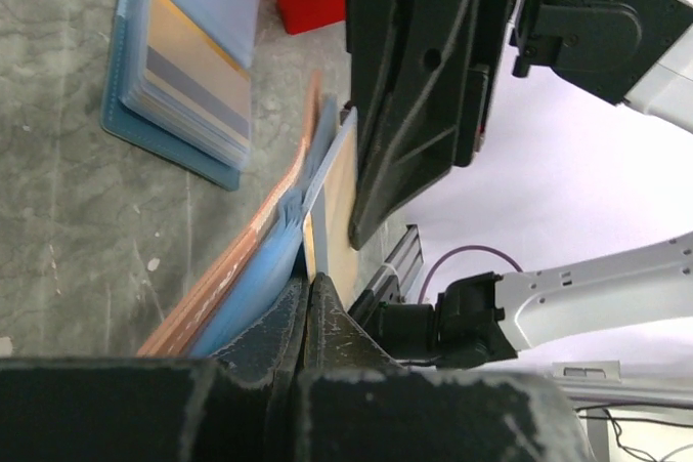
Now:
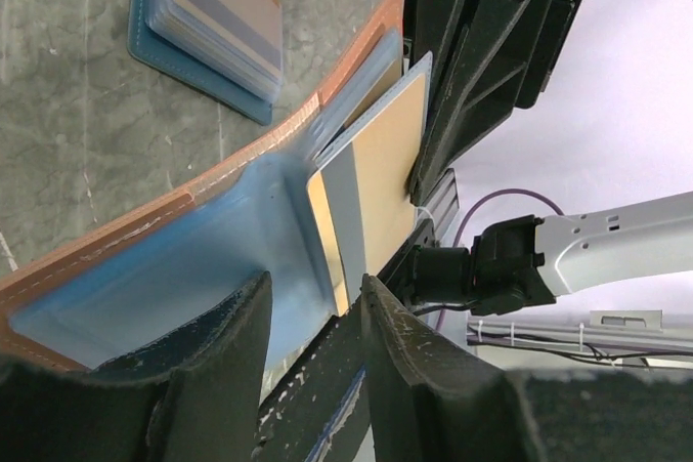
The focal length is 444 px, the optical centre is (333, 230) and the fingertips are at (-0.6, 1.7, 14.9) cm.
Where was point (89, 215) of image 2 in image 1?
[52, 287]
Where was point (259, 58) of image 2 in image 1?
[226, 128]
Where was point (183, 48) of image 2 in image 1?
[154, 121]
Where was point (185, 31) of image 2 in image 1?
[155, 105]
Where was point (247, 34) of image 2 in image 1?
[214, 105]
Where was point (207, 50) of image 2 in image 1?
[176, 122]
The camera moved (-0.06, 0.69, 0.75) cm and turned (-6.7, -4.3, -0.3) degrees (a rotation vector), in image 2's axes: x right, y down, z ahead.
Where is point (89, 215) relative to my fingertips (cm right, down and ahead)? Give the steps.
Same point in image 1: (52, 287)
Lens distortion: small
With the camera's turn undone = (52, 287) rotated by (6.7, 4.3, 0.3) degrees = (98, 232)
Parallax in y = 232 - 215 = 17 px
Pixels from centre = 232 - 230 = 2 px
Depth = (focal length * move down - pixels from centre * move ahead) / parallax = (444 * 0.69 - 2 * 0.75) / 17 = (306.36 - 1.5) / 17 = 304.86 / 17 = 17.9 cm
Right of the camera = (x - centre x) * depth / focal length = (89 - 333) * 17.9 / 444 = -9.8 cm
Down from the camera = (y - centre y) * depth / focal length = (215 - 230) * 17.9 / 444 = -0.6 cm
Offset = (right, down, depth) - fingertips = (-9.8, -0.6, 17.9) - (-0.6, 1.7, 14.9) = (-9.2, -2.3, 3.0) cm
Is that point where the fingertips would close? no
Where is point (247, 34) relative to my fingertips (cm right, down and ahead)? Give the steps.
Same point in image 1: (214, 105)
Lens distortion: small, but the point shifts too little to triangulate reliably
Estimated depth: about 23.9 cm
Right of the camera = (x - centre x) * depth / focal length = (247 - 333) * 23.9 / 444 = -4.6 cm
Down from the camera = (y - centre y) * depth / focal length = (34 - 230) * 23.9 / 444 = -10.6 cm
Offset = (right, down, depth) - fingertips = (-4.6, -10.6, 23.9) - (-0.6, 1.7, 14.9) = (-4.0, -12.3, 9.0) cm
Is that point where the fingertips would close? no
